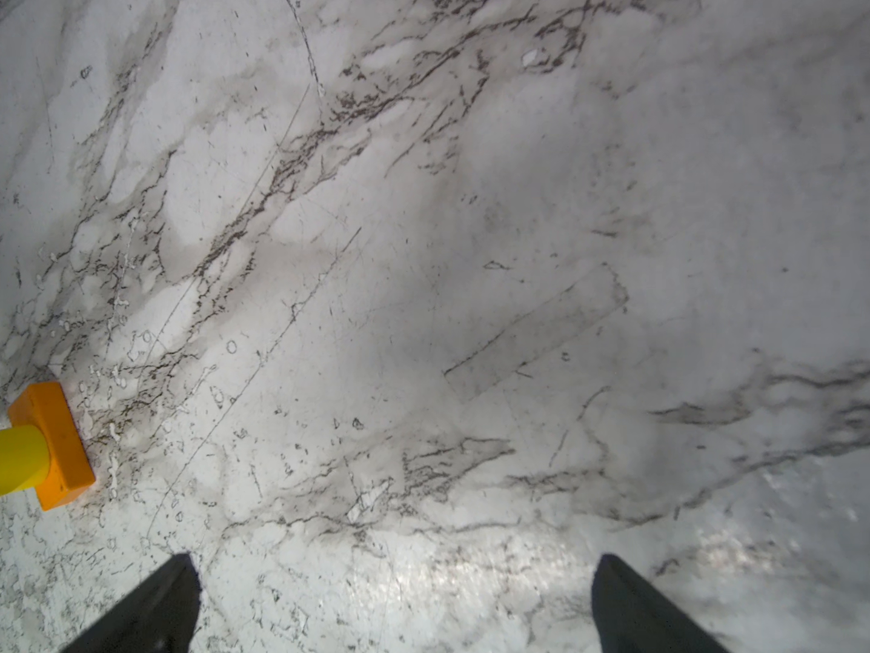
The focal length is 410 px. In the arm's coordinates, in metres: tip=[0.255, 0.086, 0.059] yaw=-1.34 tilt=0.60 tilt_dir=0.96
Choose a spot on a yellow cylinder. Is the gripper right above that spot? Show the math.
Yellow cylinder: at (8, 456)
Spot straight below the gripper: (451, 502)
Error right in the picture ≈ -0.209 m
Error up in the picture ≈ -0.001 m
Picture right, in the arm's axes = (cos(yaw), sin(yaw)) = (cos(-1.34), sin(-1.34)) = (0.229, -0.973)
Picture up, in the arm's axes = (-sin(yaw), cos(yaw)) = (0.973, 0.229)
Move = error right × picture right + error up × picture up = -0.209 × (0.229, -0.973) + (-0.001) × (0.973, 0.229) = (-0.049, 0.203) m
New position = tip + move = (0.255, 0.086) + (-0.049, 0.203) = (0.206, 0.289) m
Length of the move = √((-0.049)² + 0.203²) = 0.209 m
Lined up (within 0.02 m)? 0.209 ≥ 0.02, so no
